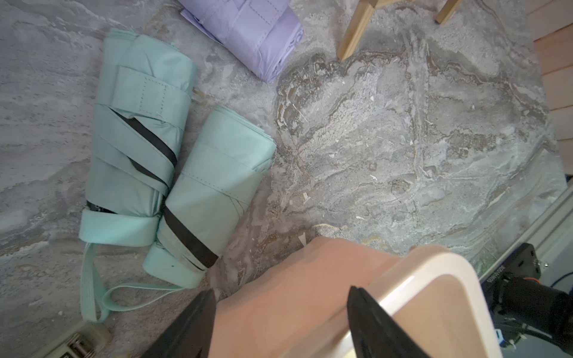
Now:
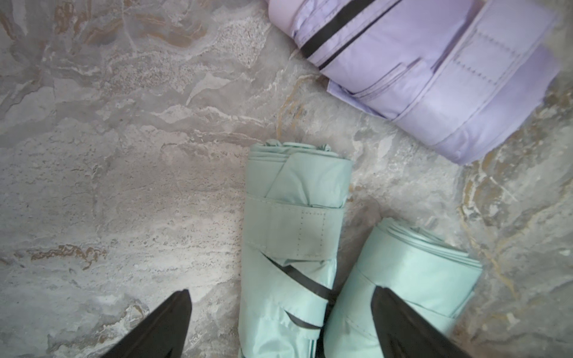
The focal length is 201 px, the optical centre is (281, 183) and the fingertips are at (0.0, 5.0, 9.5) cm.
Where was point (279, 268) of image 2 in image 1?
[123, 119]
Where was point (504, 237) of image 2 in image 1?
[301, 143]
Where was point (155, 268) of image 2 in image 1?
out of view
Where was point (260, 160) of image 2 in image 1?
[114, 37]
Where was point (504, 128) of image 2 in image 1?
[277, 52]
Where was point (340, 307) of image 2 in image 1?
[182, 169]
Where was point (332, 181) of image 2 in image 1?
[175, 67]
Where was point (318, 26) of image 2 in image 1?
out of view
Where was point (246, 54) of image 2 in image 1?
out of view
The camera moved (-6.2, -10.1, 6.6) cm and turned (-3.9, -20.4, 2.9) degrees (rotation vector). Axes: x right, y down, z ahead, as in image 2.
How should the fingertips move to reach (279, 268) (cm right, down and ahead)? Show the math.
Match in image 1: (123, 119)
Lens distortion: small
With the camera's turn undone = (123, 119) rotated by (3.9, 20.4, -2.9) degrees = (212, 122)
Disparity in y = 122 - 268 = -146 px
Pixels from centre = 122 - 183 = -61 px
Depth = (focal length · move down - pixels from centre · move ahead) / disparity = (201 · (-10.1) - (-61) · 6.6) / (-146) = (-2030.1 - (-402.6)) / (-146) = -1627.5 / (-146) = 11.1 cm
Right of the camera ≈ -0.1 cm
Down from the camera ≈ 4.4 cm
Offset = (right, down, depth) - fingertips = (-0.1, 4.4, 11.1) - (0.0, 5.0, 9.5) = (-0.1, -0.6, 1.6) cm
Is that point where the fingertips would close? no
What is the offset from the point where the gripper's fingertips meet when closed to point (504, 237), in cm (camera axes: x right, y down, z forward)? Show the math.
Match in image 1: (301, 143)
Lens distortion: small
With the camera's turn undone = (301, 143) rotated by (3.9, 20.4, -2.9) degrees = (378, 120)
Disparity in x = 378 - 504 = -126 px
Pixels from centre = 378 - 281 = 97 px
Depth = (focal length · move right - pixels from centre · move ahead) / disparity = (201 · (-6.2) - 97 · 6.6) / (-126) = (-1246.2 - 640.2) / (-126) = -1886.4 / (-126) = 15.0 cm
Right of the camera ≈ 16.8 cm
Down from the camera ≈ 3.8 cm
Offset = (right, down, depth) - fingertips = (16.8, 3.8, 15.0) - (0.0, 5.0, 9.5) = (16.8, -1.2, 5.5) cm
Is that point where the fingertips would close? no
